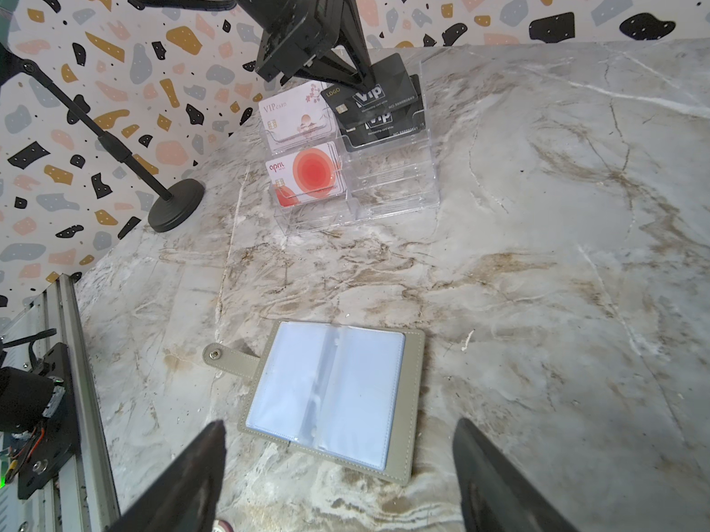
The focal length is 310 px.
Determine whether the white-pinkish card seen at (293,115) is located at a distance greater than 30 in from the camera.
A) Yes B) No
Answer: B)
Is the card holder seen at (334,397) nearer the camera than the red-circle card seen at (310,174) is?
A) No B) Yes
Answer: B)
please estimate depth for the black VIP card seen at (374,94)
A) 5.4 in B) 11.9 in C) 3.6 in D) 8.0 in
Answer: B)
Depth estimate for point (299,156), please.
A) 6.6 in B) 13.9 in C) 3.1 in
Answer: B)
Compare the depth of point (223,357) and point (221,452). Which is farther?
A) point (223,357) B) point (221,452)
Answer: A)
